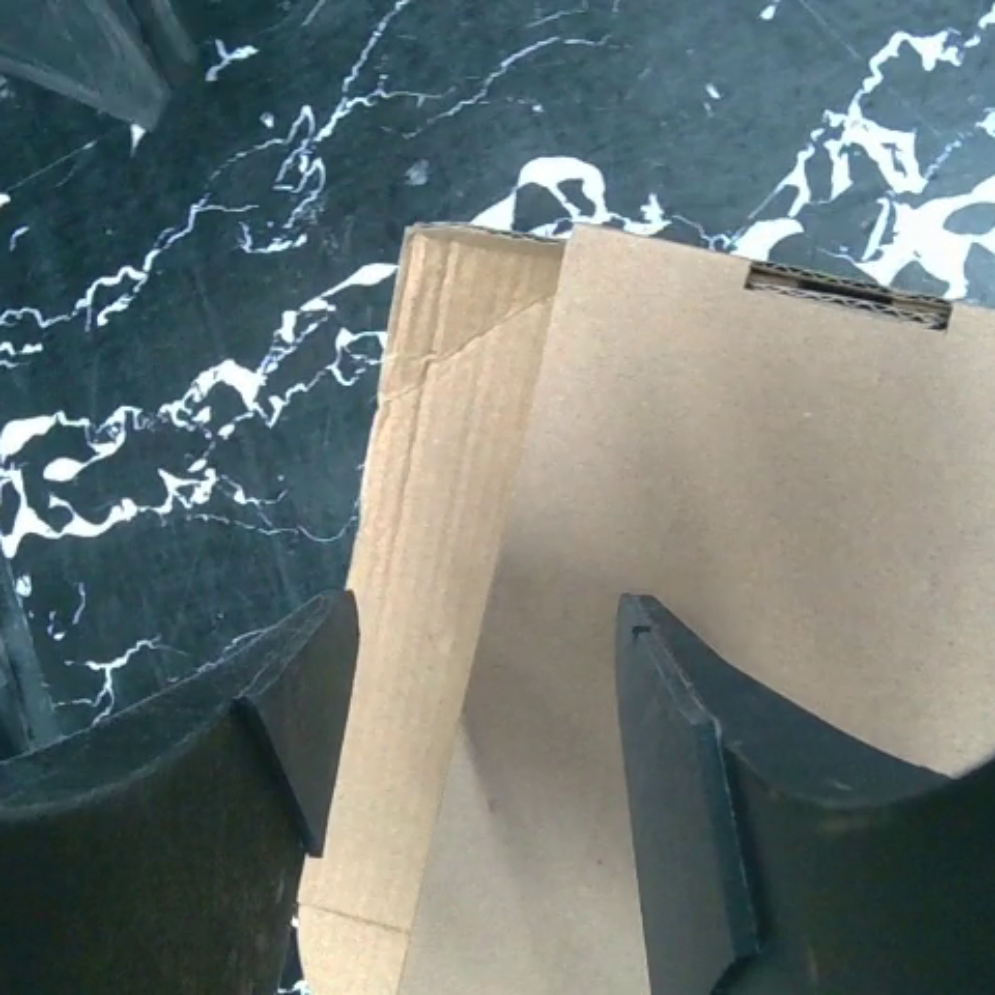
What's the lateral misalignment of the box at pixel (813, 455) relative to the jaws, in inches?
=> right by 2.0 inches
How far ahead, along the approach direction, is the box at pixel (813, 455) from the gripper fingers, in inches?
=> approx. 0.4 inches
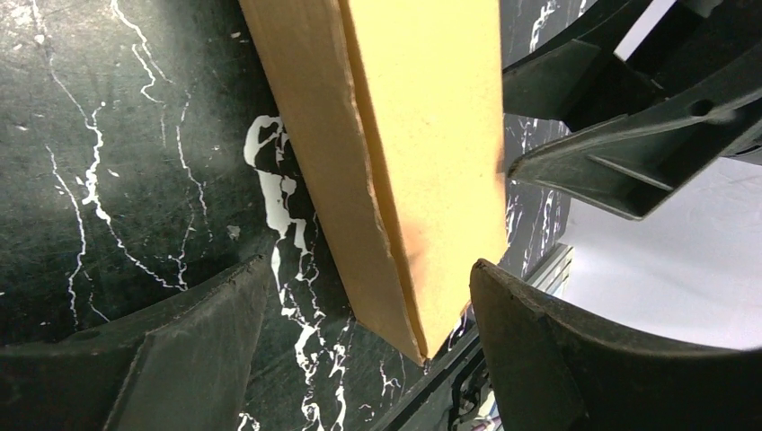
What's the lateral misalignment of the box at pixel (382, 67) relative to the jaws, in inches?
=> right by 0.2 inches
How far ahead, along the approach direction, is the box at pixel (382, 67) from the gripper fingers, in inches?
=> approx. 1.0 inches
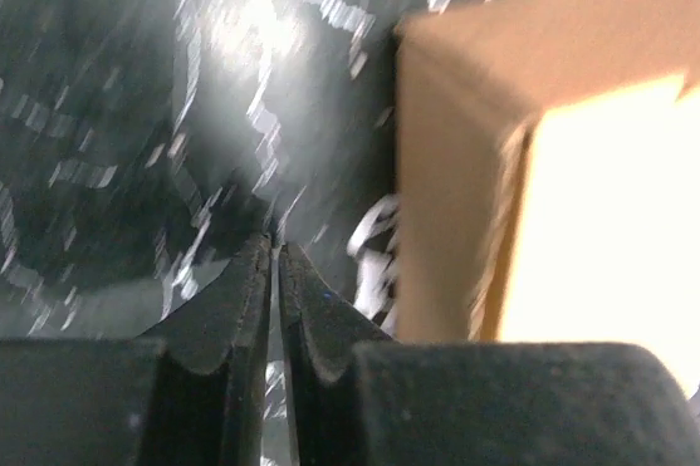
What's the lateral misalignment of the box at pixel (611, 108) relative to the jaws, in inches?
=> right by 2.4 inches
